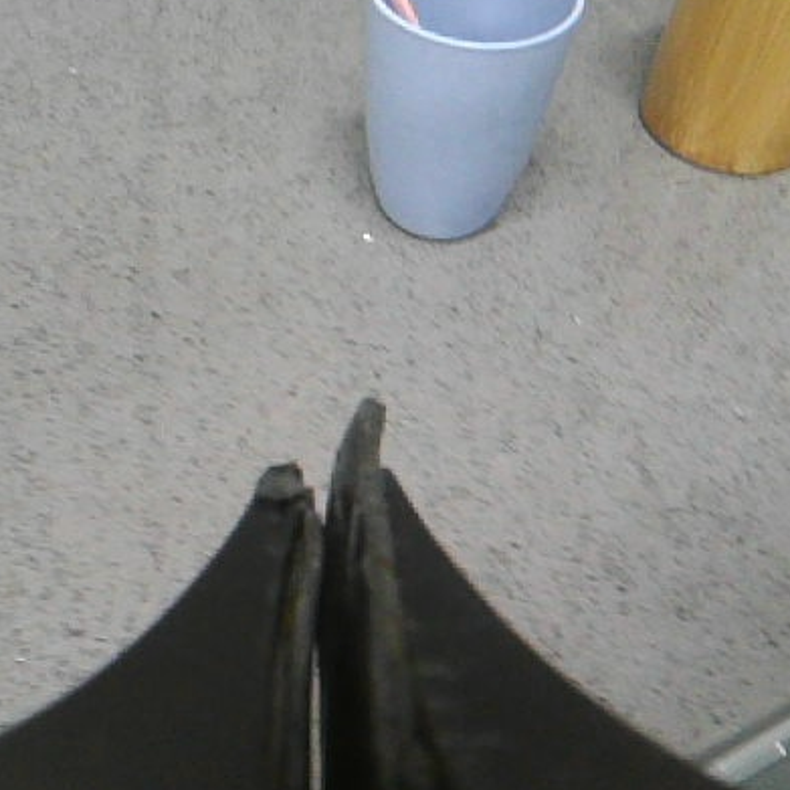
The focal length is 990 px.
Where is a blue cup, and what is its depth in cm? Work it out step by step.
Pixel: (461, 85)
Endpoints: (366, 47), (544, 113)
Size in pixels = √((544 - 366)² + (113 - 47)²) = 190 px
Physical size ≈ 7.1 cm
Depth = focal length · physical size / size in pixels = 990 · 7.1 / 190 = 37.0 cm
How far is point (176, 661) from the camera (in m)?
0.075
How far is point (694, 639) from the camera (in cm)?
31.3
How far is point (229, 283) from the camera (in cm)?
40.0
